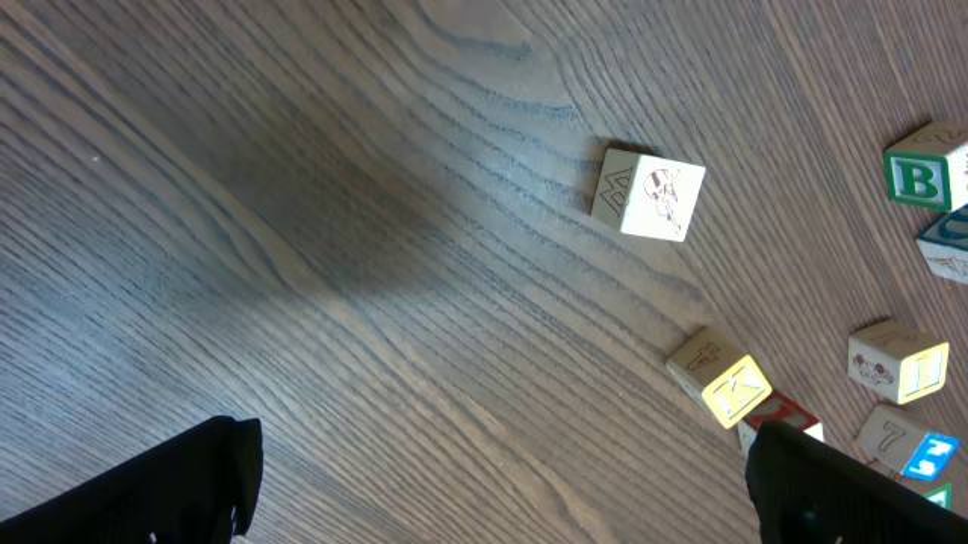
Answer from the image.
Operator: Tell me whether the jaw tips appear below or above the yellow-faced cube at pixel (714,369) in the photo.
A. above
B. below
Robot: B. below
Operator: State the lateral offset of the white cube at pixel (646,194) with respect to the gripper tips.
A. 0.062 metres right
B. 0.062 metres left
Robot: A. 0.062 metres right
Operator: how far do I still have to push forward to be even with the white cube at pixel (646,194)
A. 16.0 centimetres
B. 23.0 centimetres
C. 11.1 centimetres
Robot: C. 11.1 centimetres
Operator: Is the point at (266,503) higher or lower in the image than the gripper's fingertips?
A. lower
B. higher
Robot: A. lower
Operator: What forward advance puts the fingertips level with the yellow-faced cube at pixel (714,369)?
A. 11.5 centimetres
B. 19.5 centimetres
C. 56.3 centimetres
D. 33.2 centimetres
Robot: A. 11.5 centimetres
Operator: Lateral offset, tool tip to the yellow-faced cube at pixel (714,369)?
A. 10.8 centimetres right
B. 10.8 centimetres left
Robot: A. 10.8 centimetres right
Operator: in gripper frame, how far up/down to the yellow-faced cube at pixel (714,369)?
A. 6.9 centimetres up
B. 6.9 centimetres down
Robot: B. 6.9 centimetres down
